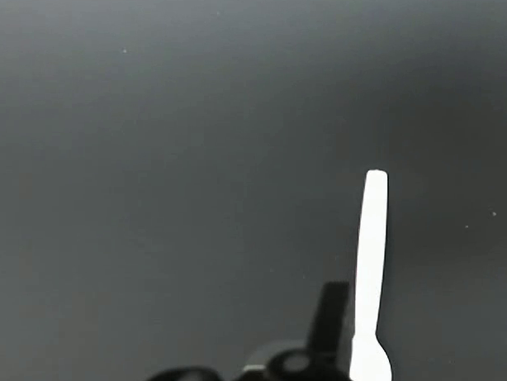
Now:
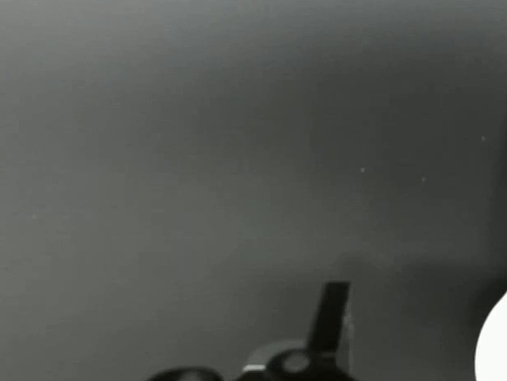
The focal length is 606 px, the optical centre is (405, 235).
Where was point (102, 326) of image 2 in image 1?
[125, 346]
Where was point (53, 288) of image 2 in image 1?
[98, 323]
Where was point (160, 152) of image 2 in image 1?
[163, 253]
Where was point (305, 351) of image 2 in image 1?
on the gripper
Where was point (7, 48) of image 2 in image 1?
[84, 198]
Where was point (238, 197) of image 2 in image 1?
[204, 279]
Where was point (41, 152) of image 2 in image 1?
[98, 250]
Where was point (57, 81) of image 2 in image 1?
[109, 215]
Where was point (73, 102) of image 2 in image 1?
[116, 226]
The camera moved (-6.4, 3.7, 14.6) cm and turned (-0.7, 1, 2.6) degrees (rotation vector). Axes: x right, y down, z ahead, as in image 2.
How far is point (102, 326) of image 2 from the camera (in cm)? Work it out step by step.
Match in image 1: (125, 346)
Lens distortion: small
Corrected for the turn = (125, 346) rotated by (0.7, -1, -2.6) degrees = (118, 352)
Shift in y = 352 − 326 = 26 px
Pixels from centre = 352 − 235 = 117 px
Depth = (focal length × move down − pixels from centre × move ahead) / shift = (606 × 3.7 − 117 × 14.6) / 26 = (2242.2 − 1708.2) / 26 = 534 / 26 = 20.5 cm
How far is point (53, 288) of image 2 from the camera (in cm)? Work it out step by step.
Match in image 1: (98, 323)
Lens distortion: small
Corrected for the turn = (98, 323) rotated by (0.7, -1, -2.6) degrees = (89, 330)
Shift in y = 330 − 288 = 42 px
Pixels from centre = 330 − 235 = 95 px
Depth = (focal length × move down − pixels from centre × move ahead) / shift = (606 × 3.7 − 95 × 14.6) / 42 = (2242.2 − 1387) / 42 = 855.2 / 42 = 20.4 cm
